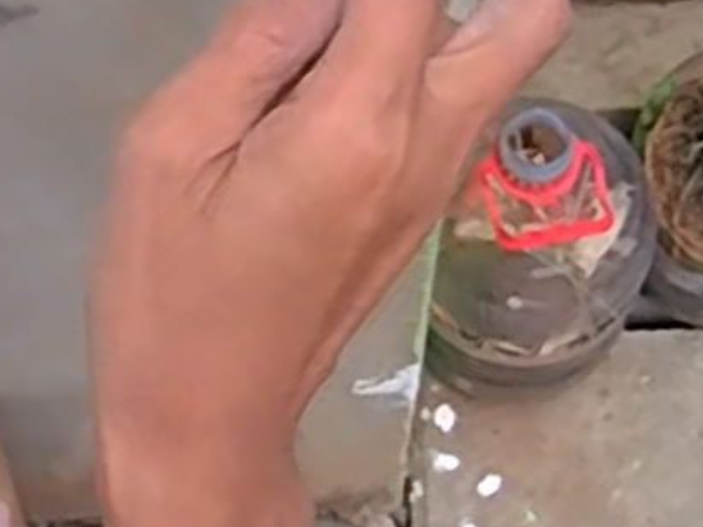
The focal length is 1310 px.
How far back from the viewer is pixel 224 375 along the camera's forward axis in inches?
10.45

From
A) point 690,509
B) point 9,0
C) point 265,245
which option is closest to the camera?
point 265,245

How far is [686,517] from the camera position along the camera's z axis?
1328 mm

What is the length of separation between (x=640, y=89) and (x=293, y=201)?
115.7cm

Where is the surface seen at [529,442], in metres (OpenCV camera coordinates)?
(0.186, 0.187, 1.361)

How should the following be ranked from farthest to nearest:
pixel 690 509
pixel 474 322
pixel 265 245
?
pixel 690 509, pixel 474 322, pixel 265 245

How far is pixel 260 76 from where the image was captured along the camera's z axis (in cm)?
26.2

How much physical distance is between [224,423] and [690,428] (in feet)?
3.812

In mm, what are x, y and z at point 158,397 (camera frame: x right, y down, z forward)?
(-38, 27, 264)

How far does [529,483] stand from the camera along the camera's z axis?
1.349m

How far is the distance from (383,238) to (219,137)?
39 mm

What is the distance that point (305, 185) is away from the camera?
0.829 ft

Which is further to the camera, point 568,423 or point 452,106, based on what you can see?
point 568,423

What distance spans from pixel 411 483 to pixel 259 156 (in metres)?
1.133

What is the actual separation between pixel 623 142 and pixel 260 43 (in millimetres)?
985

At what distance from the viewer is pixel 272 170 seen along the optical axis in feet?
0.832

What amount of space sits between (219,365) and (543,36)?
0.097 meters

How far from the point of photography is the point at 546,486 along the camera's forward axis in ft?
4.423

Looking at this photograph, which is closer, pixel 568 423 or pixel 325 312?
pixel 325 312

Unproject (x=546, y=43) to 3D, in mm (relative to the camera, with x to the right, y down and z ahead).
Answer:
(42, -47, 281)

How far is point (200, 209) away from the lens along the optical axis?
0.255m

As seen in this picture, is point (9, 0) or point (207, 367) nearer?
point (207, 367)

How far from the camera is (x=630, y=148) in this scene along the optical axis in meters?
1.203
